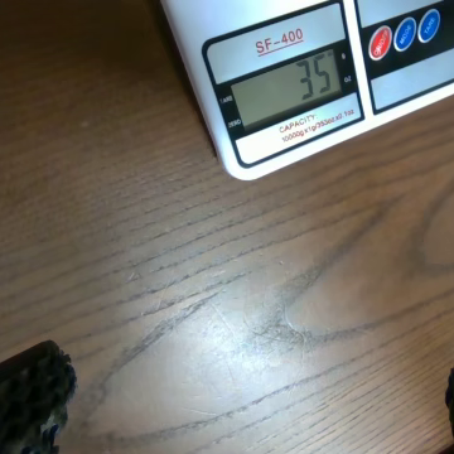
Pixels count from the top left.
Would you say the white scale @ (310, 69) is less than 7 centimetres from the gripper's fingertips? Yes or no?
no
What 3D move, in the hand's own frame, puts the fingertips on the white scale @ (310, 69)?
right by 2.1 centimetres, up by 5.5 centimetres, forward by 12.4 centimetres
